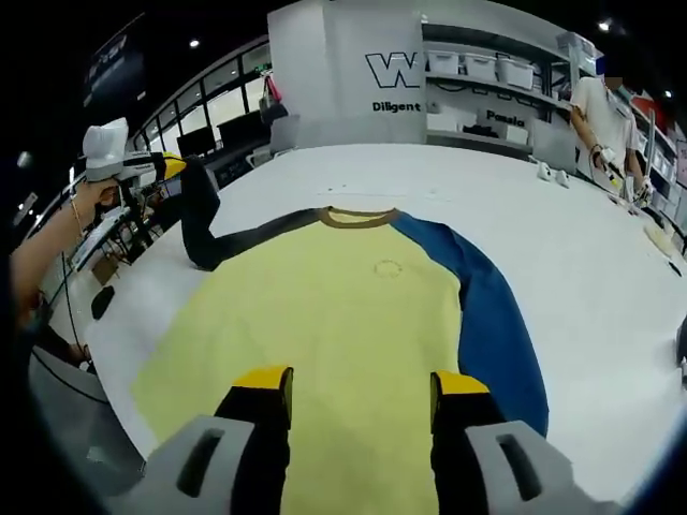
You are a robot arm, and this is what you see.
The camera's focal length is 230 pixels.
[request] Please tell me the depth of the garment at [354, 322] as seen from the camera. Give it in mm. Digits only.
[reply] 218
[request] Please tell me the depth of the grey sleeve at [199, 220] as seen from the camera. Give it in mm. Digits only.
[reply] 311
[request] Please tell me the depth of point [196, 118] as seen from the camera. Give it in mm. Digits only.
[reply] 2816
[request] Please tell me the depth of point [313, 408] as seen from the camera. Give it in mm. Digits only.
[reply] 156
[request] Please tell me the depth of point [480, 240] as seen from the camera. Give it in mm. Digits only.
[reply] 303
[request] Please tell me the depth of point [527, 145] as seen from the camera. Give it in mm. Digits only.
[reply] 1421
